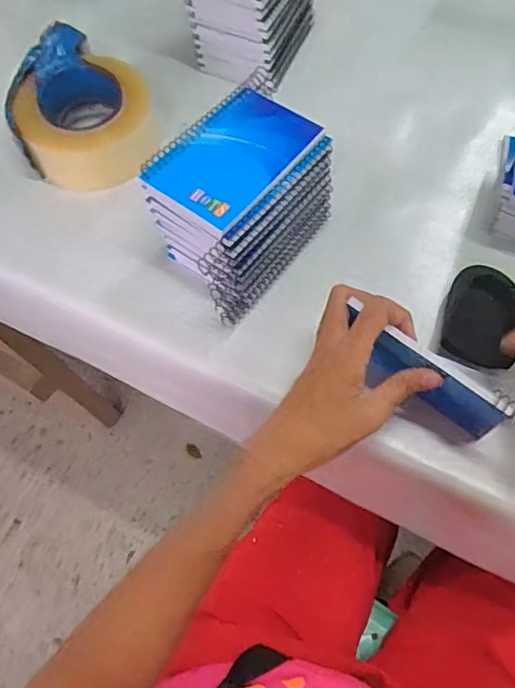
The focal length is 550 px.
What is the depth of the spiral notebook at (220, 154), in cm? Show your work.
Edges: (177, 210), (284, 105)
Actual size ≈ 11.7 cm
Apparent size = √((284 − 177)² + (210 − 105)²) = 150 px
Distance from the camera = focal length × actual size / apparent size = 550 × 11.7 / 150 = 42.9 cm
